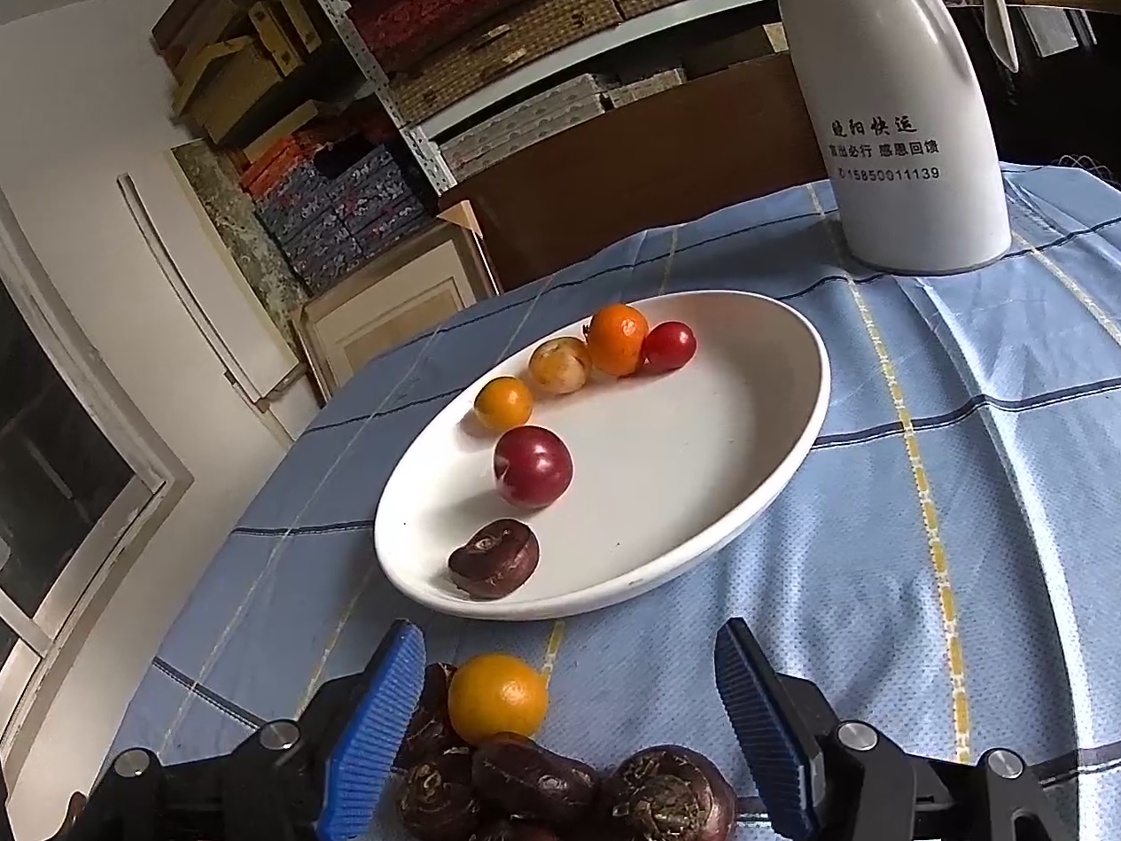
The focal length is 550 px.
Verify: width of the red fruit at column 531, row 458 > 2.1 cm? yes
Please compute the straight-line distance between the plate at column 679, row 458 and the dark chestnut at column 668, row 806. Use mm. 174 mm
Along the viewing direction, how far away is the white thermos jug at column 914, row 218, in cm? 27 cm
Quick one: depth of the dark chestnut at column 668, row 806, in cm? 13 cm
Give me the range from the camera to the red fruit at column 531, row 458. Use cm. 26 cm
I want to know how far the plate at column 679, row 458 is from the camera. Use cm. 27 cm
